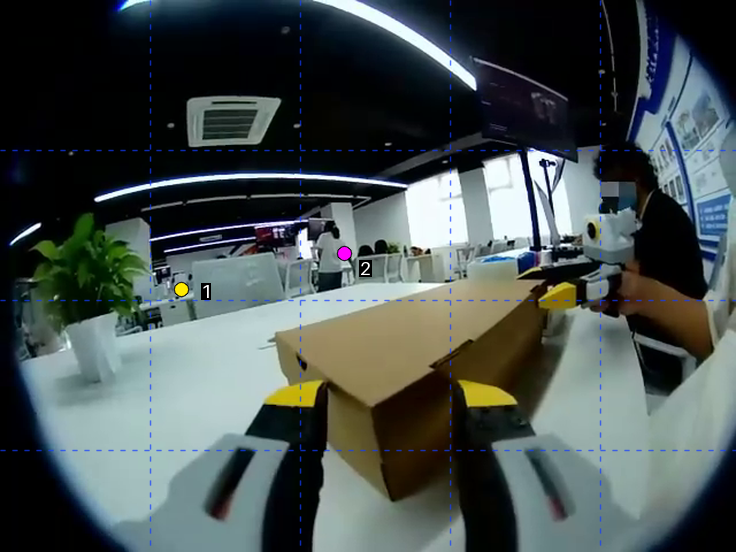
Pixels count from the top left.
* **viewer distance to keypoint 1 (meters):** 3.5
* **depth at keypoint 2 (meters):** 3.6
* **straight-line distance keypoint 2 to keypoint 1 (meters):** 3.4
